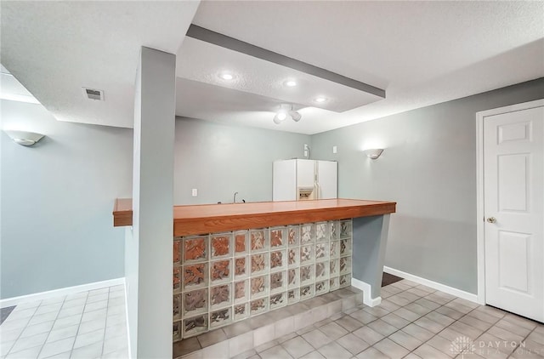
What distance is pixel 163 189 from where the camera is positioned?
141cm

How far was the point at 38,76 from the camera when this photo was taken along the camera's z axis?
1840 mm

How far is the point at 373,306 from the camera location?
2.58 m

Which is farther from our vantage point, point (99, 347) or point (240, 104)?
point (240, 104)

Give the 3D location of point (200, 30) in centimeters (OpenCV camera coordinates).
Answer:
(-46, -96, 156)

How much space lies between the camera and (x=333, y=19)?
1.51 meters

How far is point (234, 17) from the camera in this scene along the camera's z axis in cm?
148

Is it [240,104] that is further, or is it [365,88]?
[240,104]

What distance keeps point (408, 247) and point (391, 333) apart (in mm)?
1605

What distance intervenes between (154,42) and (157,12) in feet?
0.82

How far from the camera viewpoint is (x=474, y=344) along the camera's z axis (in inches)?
79.3

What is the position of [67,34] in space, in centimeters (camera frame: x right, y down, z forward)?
(-111, -78, 131)

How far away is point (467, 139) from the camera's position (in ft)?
9.28

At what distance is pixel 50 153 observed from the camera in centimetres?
296

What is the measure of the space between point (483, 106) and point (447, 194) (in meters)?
1.06

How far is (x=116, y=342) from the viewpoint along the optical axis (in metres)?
2.14

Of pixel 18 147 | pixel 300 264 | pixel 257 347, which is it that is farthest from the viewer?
pixel 18 147

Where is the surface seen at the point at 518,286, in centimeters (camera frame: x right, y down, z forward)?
(251, 109, 247)

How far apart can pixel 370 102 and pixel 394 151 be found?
1197mm

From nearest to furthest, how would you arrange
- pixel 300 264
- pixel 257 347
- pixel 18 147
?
pixel 257 347 < pixel 300 264 < pixel 18 147

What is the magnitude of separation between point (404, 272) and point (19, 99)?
5.33 metres

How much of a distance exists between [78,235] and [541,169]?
5.20 metres

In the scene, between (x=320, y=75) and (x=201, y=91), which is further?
(x=201, y=91)
